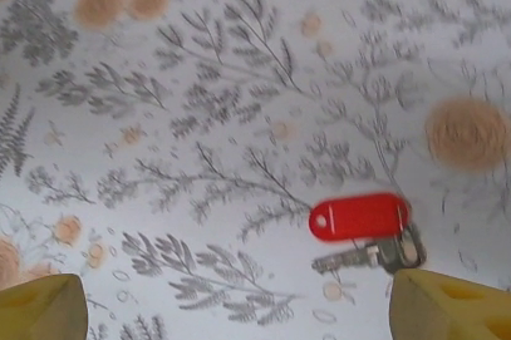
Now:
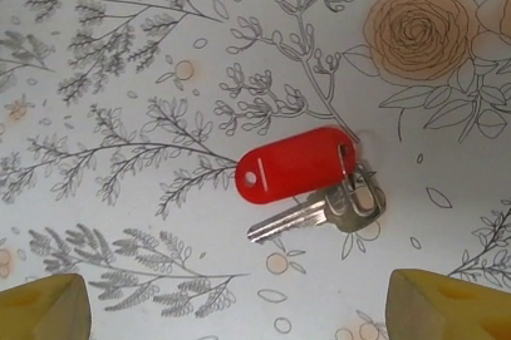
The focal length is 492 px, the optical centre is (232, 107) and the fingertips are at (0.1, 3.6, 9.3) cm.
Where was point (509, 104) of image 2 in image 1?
out of view
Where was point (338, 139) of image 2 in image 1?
[395, 203]
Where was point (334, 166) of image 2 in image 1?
[390, 223]
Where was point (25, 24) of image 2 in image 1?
[150, 69]
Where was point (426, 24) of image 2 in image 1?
[473, 130]
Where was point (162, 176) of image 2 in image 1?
[247, 208]
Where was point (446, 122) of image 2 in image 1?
[479, 205]
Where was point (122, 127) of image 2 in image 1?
[220, 164]
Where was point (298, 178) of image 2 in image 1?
[360, 227]
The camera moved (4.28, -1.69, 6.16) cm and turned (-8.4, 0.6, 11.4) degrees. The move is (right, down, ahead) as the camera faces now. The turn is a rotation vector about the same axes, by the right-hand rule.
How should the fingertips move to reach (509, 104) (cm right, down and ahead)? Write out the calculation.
In image 1: out of view, so can't triangulate
Depth ~ 16.7 cm
Right of the camera = (x - centre x) * depth / focal length = (509 - 232) * 16.7 / 492 = 9.4 cm
Down from the camera = (y - centre y) * depth / focal length = (104 - 107) * 16.7 / 492 = -0.1 cm
Offset = (right, down, depth) - fingertips = (9.4, -0.1, 16.7) - (0.1, 3.6, 9.3) = (9.3, -3.7, 7.4) cm
Between the fingers? no
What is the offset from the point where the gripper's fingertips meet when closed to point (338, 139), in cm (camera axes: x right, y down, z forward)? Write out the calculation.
In image 1: (395, 203)
Lens distortion: small
Without the rotation = (395, 203) rotated by (8.4, -0.6, -11.4) degrees = (396, 97)
Disparity in x = 396 - 338 = 58 px
Pixels from centre = 396 - 232 = 164 px
Depth = (focal length * move right - pixels from centre * move ahead) / disparity = (492 * 4.28 - 164 * 6.16) / 58 = (2105.76 - 1010.24) / 58 = 1095.52 / 58 = 18.9 cm
Right of the camera = (x - centre x) * depth / focal length = (338 - 232) * 18.9 / 492 = 4.1 cm
Down from the camera = (y - centre y) * depth / focal length = (139 - 107) * 18.9 / 492 = 1.2 cm
Offset = (right, down, depth) - fingertips = (4.1, 1.2, 18.9) - (0.1, 3.6, 9.3) = (4.0, -2.4, 9.6) cm
Between the fingers? no
